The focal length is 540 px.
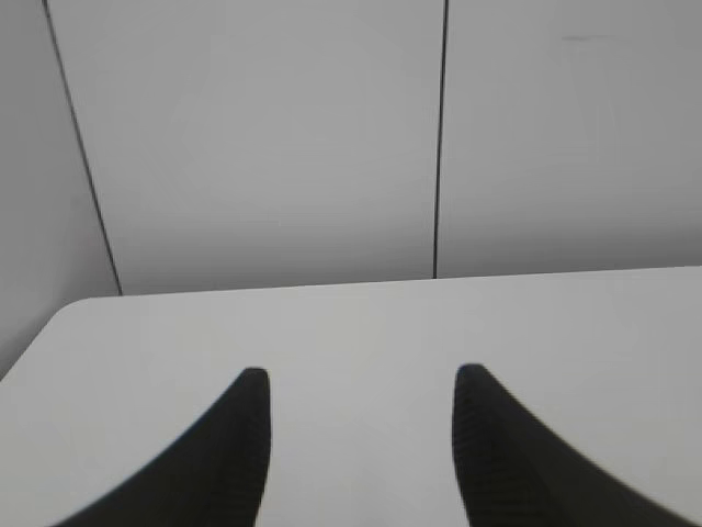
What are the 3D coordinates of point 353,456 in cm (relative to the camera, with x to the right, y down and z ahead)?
(0.2, 14.0, 36.0)

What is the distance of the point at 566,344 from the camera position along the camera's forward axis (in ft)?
1.466

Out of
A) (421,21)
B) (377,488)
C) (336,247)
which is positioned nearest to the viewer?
(377,488)

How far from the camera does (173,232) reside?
24.71 inches

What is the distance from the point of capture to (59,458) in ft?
1.232

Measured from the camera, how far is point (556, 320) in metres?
0.476

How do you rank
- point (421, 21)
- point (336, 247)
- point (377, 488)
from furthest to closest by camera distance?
point (336, 247) → point (421, 21) → point (377, 488)

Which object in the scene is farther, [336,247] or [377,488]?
[336,247]

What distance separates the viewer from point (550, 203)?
1.974 ft

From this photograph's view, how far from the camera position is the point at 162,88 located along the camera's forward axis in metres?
0.556

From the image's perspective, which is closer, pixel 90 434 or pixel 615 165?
pixel 90 434

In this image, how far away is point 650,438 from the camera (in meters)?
0.358

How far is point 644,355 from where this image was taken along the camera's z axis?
429 millimetres

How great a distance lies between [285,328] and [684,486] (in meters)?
0.315

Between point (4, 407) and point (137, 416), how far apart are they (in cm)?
11.2

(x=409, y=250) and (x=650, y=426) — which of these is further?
(x=409, y=250)

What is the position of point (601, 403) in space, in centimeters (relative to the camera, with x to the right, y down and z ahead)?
(17.9, 11.2, 38.8)

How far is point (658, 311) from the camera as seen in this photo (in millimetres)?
478

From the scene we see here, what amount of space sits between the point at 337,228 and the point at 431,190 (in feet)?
0.379

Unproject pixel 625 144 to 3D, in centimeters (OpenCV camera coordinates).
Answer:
(28.8, -10.6, 57.2)

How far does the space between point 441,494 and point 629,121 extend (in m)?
0.430

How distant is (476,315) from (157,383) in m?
0.278

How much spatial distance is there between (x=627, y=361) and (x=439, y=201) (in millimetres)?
256
